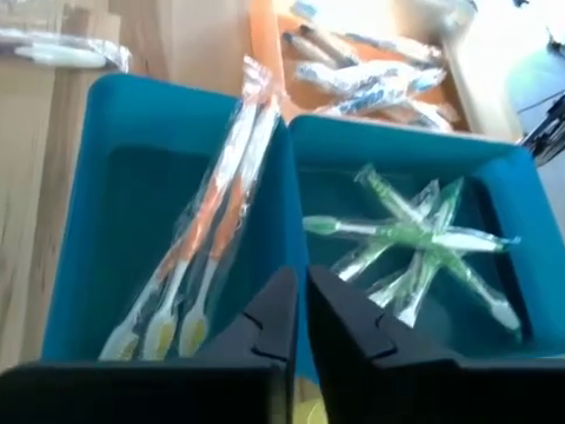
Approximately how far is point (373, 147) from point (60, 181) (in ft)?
0.793

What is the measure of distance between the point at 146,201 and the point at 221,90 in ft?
0.421

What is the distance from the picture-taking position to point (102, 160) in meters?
0.263

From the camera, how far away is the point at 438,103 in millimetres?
433

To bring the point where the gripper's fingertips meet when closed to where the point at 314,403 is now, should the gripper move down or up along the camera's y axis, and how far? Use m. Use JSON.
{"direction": "down", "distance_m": 0.088}

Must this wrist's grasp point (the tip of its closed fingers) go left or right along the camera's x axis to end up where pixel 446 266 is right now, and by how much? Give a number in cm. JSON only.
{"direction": "right", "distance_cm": 13.4}

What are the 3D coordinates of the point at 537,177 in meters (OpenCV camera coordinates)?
(0.231, -0.032, 0.350)

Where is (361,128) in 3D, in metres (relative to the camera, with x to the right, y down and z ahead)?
(0.062, -0.065, 0.300)

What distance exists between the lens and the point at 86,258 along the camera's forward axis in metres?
0.242

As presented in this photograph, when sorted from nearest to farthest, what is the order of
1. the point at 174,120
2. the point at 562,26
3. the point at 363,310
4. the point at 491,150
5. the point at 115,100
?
the point at 363,310
the point at 115,100
the point at 174,120
the point at 491,150
the point at 562,26

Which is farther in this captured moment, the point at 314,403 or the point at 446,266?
the point at 446,266

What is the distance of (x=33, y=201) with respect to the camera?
24.2 cm

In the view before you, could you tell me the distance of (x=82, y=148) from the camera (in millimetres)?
205

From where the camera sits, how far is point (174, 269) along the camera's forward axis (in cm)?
23.6

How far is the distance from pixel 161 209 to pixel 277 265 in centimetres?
9.9

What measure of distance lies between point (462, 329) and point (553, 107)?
1673mm

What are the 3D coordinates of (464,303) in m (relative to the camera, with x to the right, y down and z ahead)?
(0.160, 0.081, 0.339)

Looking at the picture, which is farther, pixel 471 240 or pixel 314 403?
pixel 471 240

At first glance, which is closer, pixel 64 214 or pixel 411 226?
pixel 64 214

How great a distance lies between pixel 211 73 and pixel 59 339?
0.795ft

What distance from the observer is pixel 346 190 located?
338mm

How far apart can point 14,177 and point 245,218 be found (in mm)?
155

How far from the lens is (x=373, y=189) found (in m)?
0.335

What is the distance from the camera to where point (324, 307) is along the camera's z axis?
82 mm

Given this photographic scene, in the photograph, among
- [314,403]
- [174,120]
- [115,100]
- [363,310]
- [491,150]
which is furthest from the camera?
[491,150]

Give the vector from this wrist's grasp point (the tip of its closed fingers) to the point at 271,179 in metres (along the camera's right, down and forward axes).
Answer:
(-0.015, -0.040, 0.148)

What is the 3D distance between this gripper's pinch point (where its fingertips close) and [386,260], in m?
0.226
